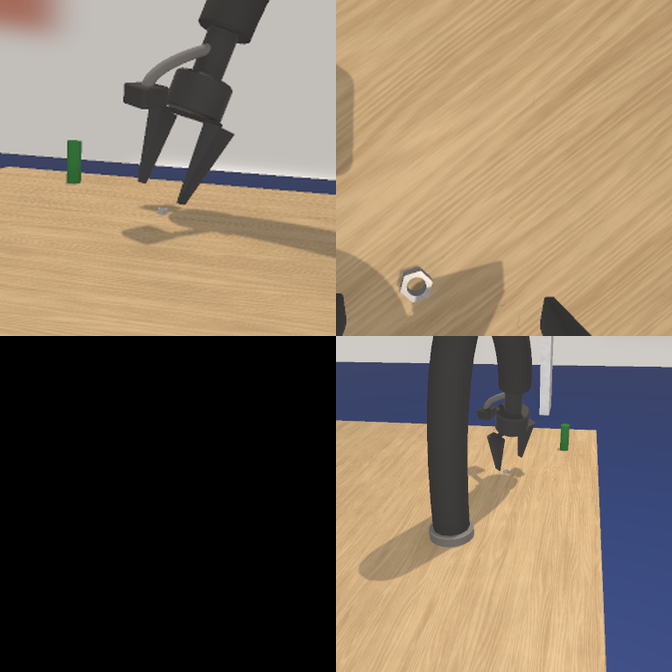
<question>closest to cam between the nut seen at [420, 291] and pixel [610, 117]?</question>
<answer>The nut seen at [420, 291].</answer>
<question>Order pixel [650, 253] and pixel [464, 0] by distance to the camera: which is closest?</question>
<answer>Pixel [464, 0].</answer>
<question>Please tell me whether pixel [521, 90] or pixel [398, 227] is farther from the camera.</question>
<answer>Pixel [521, 90].</answer>
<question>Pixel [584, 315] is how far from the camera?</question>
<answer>6.4 inches.</answer>
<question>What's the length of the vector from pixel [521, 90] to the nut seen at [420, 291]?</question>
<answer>4.0 inches.</answer>
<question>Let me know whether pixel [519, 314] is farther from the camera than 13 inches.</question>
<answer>No.</answer>
